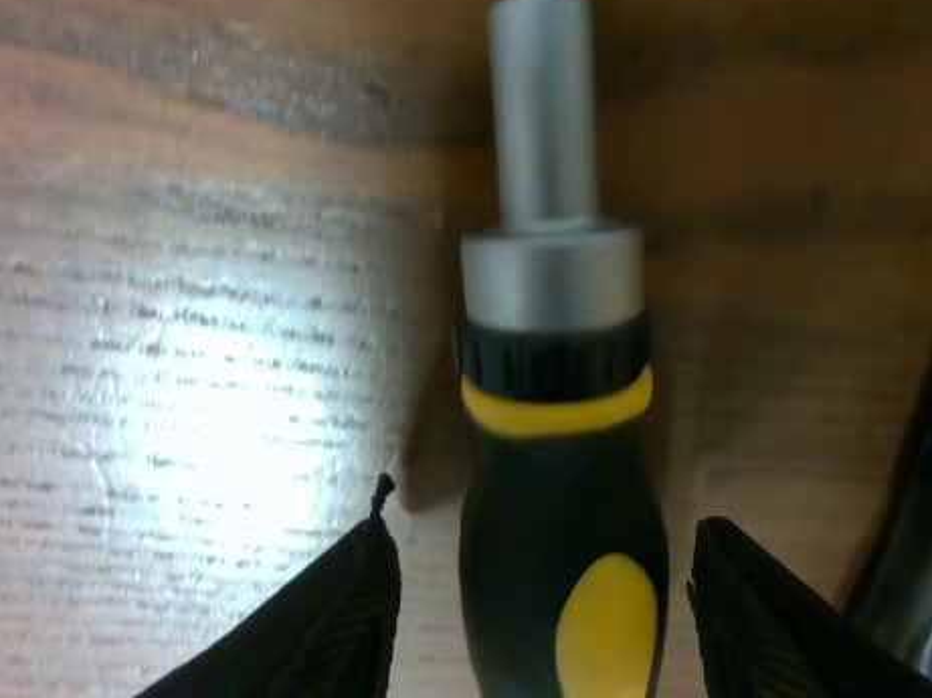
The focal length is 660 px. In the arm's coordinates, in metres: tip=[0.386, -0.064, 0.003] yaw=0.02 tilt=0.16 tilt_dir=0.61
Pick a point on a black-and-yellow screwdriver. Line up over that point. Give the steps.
Black-and-yellow screwdriver: pixel (563, 555)
Spot straight below the gripper: (540, 572)
Offset right in the picture ≈ 0.001 m
Offset up in the picture ≈ 0.013 m
Picture right, in the arm's axes = (cos(yaw), sin(yaw)) = (cos(0.02), sin(0.02)) = (1.000, 0.020)
Picture up, in the arm's axes = (-sin(yaw), cos(yaw)) = (-0.020, 1.000)
Move = offset right × picture right + offset up × picture up = 0.001 × (1.000, 0.020) + 0.013 × (-0.020, 1.000) = (0.001, 0.013) m
Target = tip + move = (0.386, -0.064) + (0.001, 0.013) = (0.387, -0.051) m
Length of the move = √(0.001² + 0.013²) = 0.013 m
Lined up to begin with (within 0.02 m)? 0.013 < 0.02, so yes
